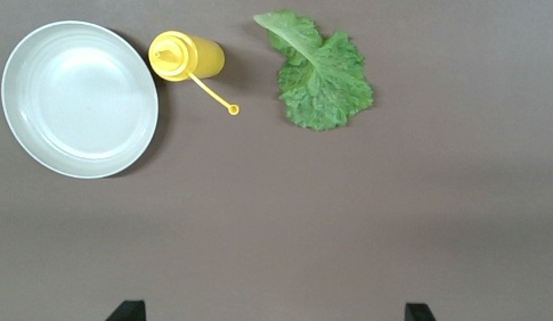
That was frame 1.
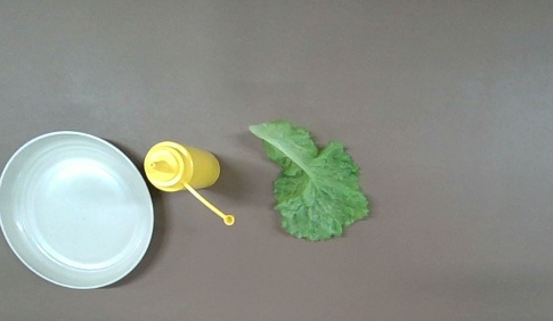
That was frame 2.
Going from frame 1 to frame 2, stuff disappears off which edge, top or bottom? Bottom.
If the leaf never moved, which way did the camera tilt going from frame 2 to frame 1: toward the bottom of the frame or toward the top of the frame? Toward the bottom of the frame.
